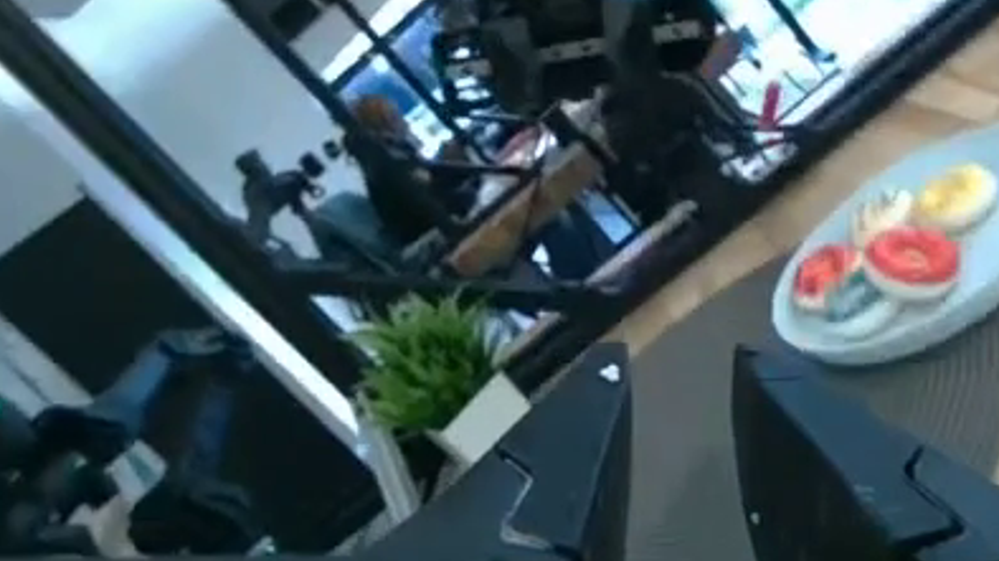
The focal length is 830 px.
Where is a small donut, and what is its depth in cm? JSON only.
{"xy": [957, 199], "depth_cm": 46.1}
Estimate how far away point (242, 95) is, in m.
3.65
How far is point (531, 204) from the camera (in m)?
1.75
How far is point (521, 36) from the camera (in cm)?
54.7
